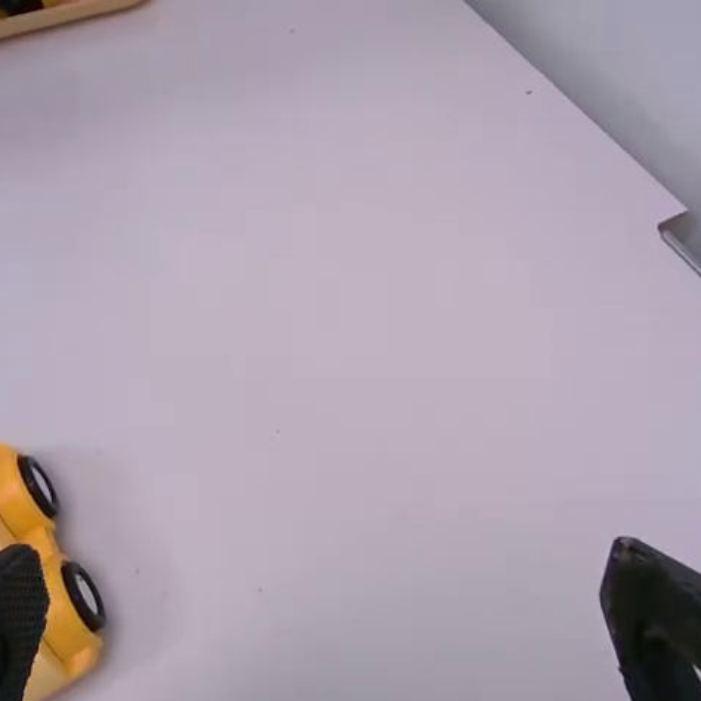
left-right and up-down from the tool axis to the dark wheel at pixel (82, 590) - Left: 8.7 cm, down: 9.3 cm.
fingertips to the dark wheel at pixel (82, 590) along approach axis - 8.1 cm.
